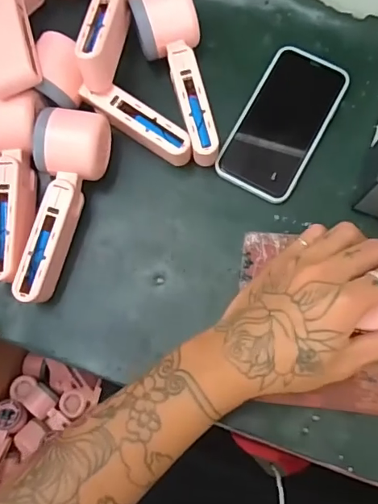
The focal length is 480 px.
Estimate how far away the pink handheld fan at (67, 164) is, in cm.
40.9
